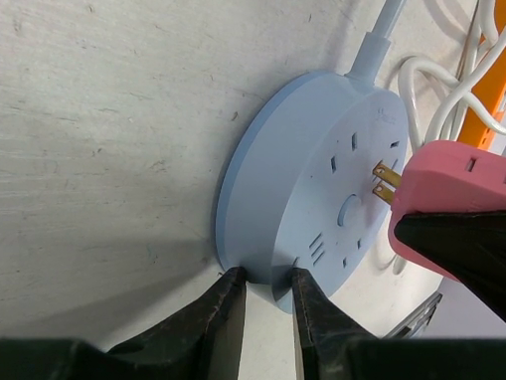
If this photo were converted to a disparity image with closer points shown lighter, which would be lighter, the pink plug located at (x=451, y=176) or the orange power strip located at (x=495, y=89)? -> the pink plug
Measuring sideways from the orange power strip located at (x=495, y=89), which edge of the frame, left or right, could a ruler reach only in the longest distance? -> left
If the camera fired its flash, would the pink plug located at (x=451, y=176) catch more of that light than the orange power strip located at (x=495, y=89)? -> yes
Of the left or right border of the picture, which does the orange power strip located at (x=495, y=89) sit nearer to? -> right
